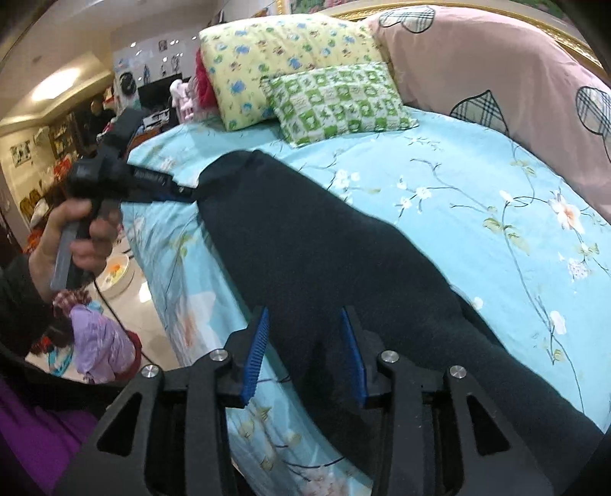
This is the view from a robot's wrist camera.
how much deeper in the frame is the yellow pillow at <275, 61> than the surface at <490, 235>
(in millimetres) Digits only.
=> 211
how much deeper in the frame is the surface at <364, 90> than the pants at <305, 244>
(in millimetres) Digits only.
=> 244
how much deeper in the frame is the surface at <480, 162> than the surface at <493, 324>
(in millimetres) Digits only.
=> 192
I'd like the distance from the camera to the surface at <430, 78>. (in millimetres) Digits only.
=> 432
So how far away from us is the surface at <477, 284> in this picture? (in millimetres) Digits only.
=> 185
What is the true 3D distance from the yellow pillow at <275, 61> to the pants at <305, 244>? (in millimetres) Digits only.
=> 524
